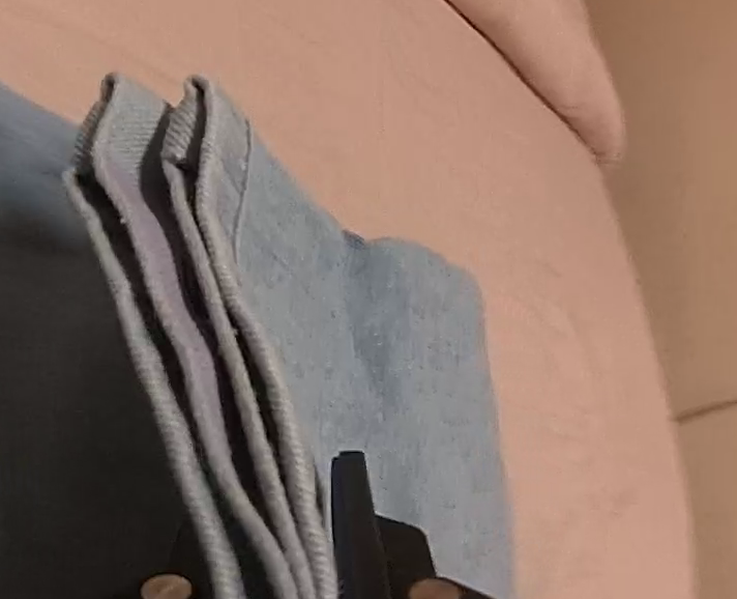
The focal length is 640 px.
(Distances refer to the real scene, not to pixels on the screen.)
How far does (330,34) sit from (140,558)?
0.961 feet

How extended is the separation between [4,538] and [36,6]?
165 millimetres

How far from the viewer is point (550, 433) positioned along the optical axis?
1.262 feet

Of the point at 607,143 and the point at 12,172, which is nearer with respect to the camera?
the point at 12,172

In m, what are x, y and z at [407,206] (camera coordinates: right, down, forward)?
(0.021, -0.049, 0.334)

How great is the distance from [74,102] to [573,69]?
2.069 ft

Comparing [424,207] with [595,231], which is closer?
[424,207]

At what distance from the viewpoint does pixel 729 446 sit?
0.912m

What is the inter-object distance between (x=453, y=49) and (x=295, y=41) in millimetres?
243

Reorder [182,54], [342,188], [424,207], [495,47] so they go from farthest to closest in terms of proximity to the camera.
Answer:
[495,47] > [424,207] > [342,188] > [182,54]

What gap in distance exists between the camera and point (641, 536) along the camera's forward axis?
487 millimetres

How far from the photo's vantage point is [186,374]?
0.291 feet

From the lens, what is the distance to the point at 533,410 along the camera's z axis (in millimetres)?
377

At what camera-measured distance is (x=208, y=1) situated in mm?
256

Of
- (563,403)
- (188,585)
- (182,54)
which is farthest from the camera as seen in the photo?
(563,403)

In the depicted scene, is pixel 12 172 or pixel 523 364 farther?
pixel 523 364

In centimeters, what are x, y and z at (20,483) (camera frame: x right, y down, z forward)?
(-7.8, 4.2, 12.5)

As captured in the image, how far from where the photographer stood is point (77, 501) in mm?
134

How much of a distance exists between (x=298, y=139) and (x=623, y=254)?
0.618 m

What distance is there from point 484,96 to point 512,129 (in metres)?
0.048

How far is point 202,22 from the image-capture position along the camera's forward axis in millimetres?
247

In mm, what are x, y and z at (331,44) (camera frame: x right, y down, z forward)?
(-19, -142, 335)

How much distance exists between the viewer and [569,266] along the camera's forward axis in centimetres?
54.2
